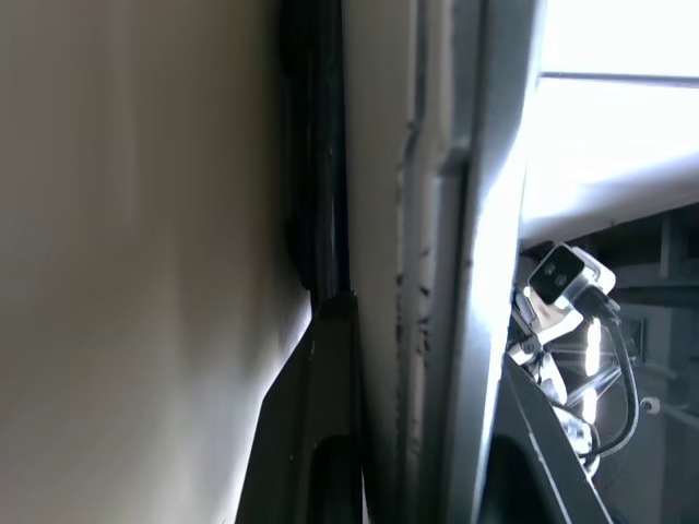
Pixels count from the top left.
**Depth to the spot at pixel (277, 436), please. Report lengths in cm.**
about 6.1 centimeters

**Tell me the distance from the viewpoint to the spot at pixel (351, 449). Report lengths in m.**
about 0.060 meters

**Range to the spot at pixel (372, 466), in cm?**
about 6.3 centimeters

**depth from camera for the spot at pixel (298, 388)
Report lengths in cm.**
about 6.7 centimeters

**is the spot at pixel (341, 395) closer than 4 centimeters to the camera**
no

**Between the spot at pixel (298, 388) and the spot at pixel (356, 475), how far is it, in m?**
about 0.015 meters

